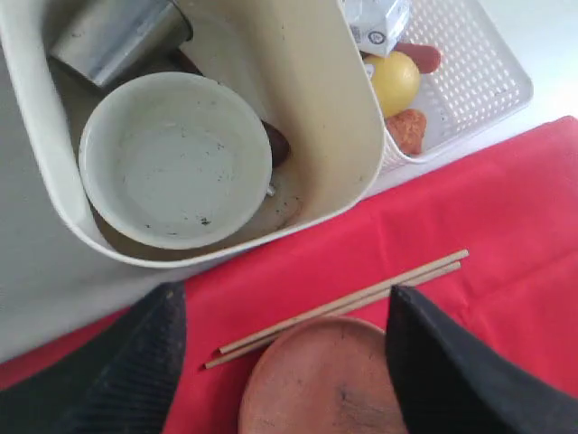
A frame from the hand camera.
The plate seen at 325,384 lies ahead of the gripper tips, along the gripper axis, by 7 inches.
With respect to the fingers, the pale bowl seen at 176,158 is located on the left.
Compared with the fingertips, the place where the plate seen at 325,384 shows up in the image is lower.
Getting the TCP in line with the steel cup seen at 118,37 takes 5 inches to the left and 3 inches up.
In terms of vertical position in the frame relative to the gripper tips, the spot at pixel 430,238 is further up.
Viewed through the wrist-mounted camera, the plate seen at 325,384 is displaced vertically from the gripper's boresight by 7 inches down.
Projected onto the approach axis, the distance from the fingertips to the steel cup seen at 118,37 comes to 9 inches.
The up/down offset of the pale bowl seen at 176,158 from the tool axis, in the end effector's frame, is 1 inch down.
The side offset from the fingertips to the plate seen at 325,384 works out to 1 inch to the right.
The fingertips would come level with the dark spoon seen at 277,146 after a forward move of 10 inches.
